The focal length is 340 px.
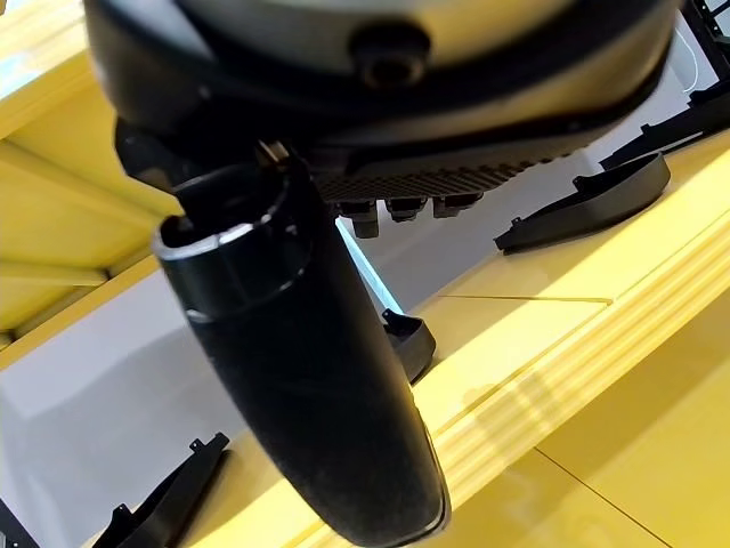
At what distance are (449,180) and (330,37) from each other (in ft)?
0.122

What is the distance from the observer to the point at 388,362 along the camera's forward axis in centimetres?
6.8

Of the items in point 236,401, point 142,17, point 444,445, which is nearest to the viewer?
point 142,17

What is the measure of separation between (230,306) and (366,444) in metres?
0.040

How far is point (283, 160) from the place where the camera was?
0.055 metres

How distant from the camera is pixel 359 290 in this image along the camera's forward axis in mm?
64

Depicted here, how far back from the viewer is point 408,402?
7.5 centimetres

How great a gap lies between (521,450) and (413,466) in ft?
0.590

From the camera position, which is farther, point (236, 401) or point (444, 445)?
point (444, 445)

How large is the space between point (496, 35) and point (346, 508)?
90mm

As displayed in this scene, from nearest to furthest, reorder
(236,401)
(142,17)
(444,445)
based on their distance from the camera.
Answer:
(142,17)
(236,401)
(444,445)

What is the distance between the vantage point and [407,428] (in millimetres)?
74

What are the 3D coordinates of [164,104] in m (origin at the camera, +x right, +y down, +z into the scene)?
(-0.028, -0.025, 0.048)

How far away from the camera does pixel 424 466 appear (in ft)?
0.263

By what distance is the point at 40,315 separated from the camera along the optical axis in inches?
22.05

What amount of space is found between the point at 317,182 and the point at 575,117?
0.140ft

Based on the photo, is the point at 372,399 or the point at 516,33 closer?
the point at 516,33

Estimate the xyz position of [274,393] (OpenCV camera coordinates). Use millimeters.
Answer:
(-16, 18, 59)

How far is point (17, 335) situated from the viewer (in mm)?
555

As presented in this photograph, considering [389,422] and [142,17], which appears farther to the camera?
[389,422]

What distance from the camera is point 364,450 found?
0.232 ft

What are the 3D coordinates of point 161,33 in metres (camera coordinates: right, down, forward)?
(-0.024, -0.030, 0.041)

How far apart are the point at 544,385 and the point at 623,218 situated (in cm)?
25.3
